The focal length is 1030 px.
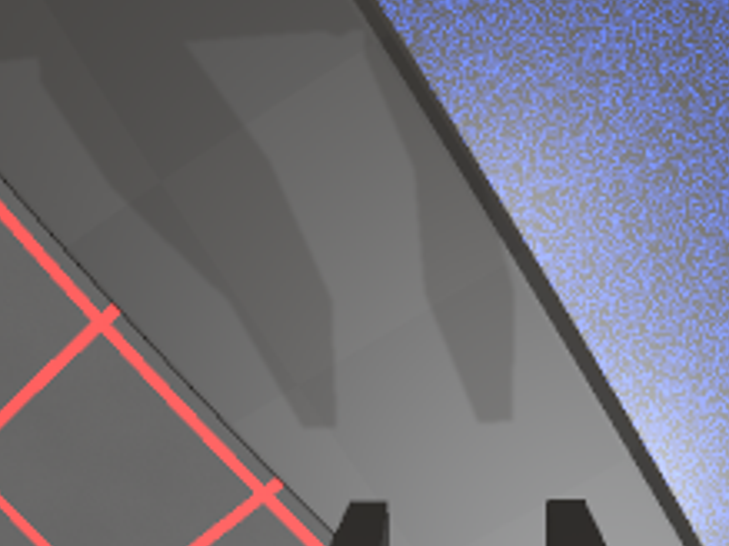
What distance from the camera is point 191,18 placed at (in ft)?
0.53

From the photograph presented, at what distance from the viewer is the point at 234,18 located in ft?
0.53

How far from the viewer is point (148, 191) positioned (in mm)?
169

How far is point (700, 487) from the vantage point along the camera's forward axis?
836mm
